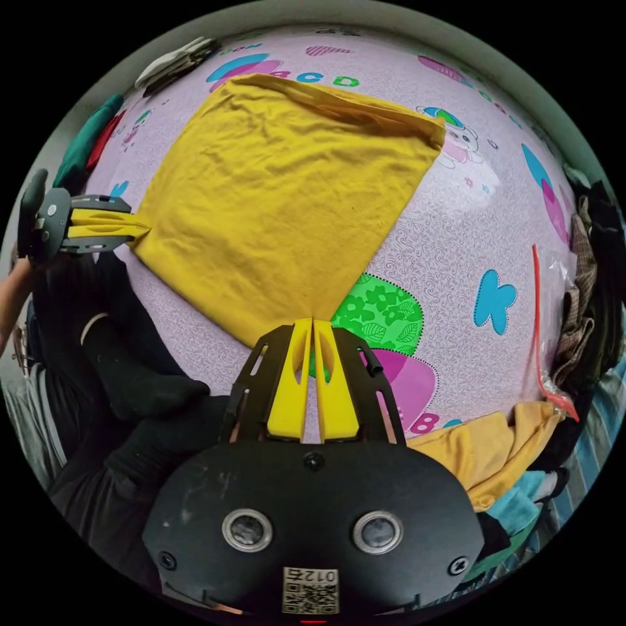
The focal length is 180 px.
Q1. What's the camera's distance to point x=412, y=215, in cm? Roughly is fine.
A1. 17

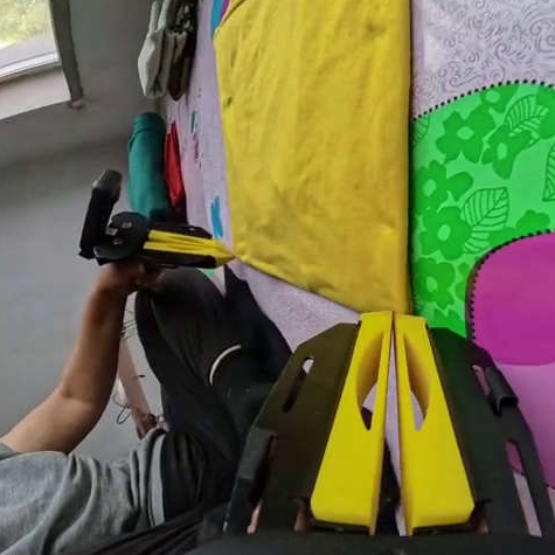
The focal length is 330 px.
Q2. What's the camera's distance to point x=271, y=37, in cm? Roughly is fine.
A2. 28

